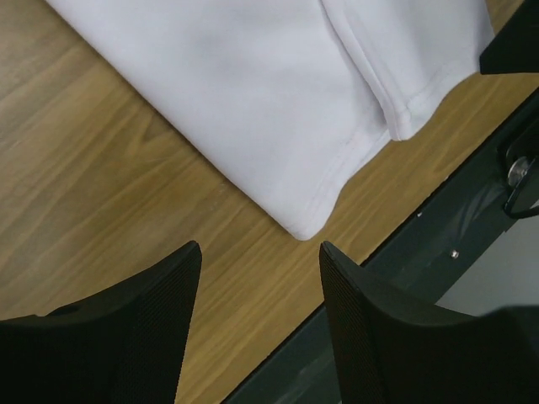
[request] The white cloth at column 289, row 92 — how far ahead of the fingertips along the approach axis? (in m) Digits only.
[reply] 0.084
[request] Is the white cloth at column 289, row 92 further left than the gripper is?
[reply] no
